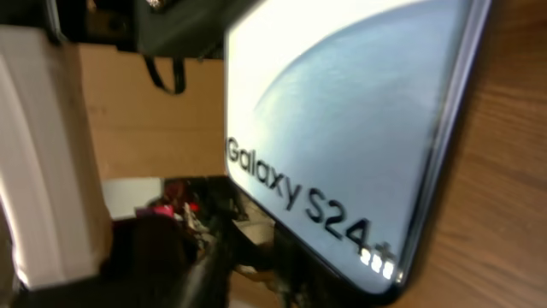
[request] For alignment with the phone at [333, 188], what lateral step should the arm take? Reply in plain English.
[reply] Relative to the jaws, the side-to-side position of the phone at [333, 188] is 1.4 cm right.
